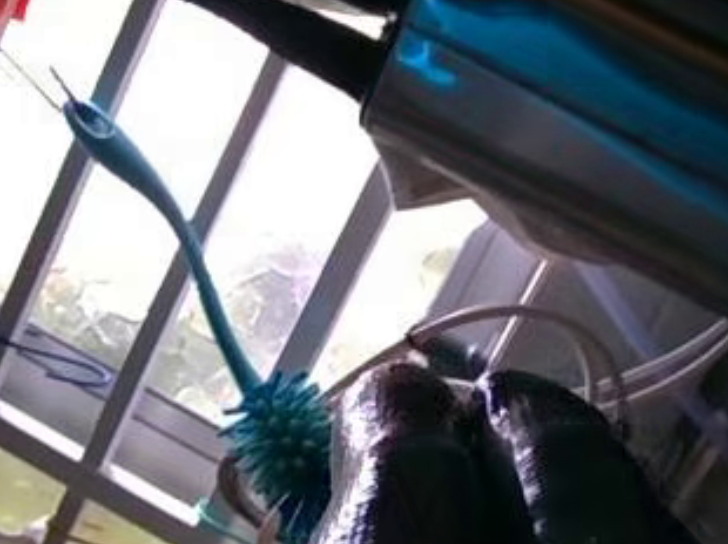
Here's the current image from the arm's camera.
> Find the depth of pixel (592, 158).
about 13.9 in
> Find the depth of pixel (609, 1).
about 13.3 in
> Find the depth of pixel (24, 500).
about 29.2 in
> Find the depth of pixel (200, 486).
about 28.8 in
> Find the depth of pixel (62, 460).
about 27.8 in
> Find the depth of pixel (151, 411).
about 29.4 in
